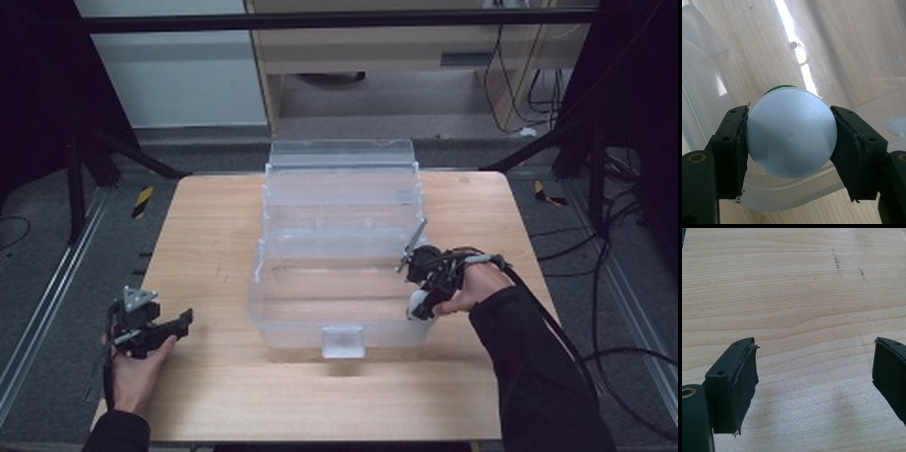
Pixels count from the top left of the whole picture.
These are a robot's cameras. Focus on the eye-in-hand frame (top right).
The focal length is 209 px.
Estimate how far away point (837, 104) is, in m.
0.190
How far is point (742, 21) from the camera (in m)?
0.183
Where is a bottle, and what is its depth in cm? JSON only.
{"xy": [790, 133], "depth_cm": 8.7}
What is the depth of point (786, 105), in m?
0.088
